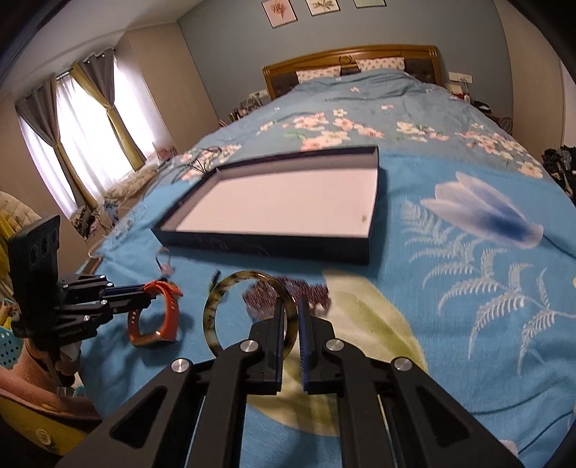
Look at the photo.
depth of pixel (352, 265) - 7.0 inches
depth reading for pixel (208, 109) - 93.8 inches
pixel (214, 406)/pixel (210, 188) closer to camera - Pixel (214, 406)
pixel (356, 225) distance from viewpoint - 8.3 inches
